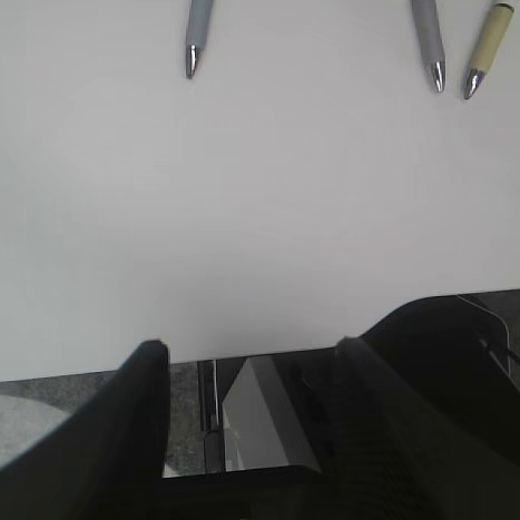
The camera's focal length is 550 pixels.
(1) Rotate the picture so its right edge becomes the top. Is the grey pen at <194, 41> now above or below the beige pen at <497, 23>?
A) below
B) above
Solution: A
(2) From the camera's view, a person staring at the grey pen at <194, 41> hears 'look at the beige pen at <497, 23>'. Which way do they turn, right or left?
A) left
B) right
Solution: B
